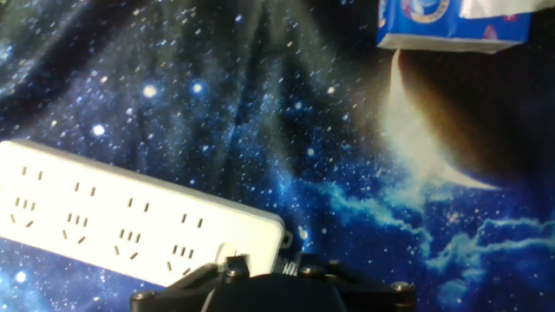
pixel (405,178) depth estimate (millimeters) = 305
depth at pixel (307,90) (millimeters) = 301
estimated 3D distance, pixel (307,90) to pixel (405,178) (millimeters) = 102
sensor-to-pixel (68,132) distance (millimeters) = 312
